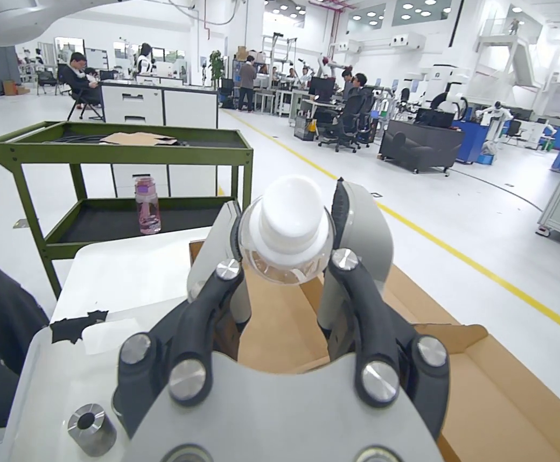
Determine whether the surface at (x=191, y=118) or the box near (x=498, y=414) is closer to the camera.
the box near (x=498, y=414)
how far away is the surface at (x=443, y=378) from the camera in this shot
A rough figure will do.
64 millimeters
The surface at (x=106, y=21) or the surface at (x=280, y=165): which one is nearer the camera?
the surface at (x=280, y=165)
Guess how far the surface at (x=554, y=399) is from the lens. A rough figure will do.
347 millimeters
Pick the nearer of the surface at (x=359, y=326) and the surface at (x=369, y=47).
the surface at (x=359, y=326)
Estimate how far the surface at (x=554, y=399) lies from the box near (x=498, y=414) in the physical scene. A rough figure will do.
111 millimeters
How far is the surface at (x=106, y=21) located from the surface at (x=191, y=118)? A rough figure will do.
6312 millimeters
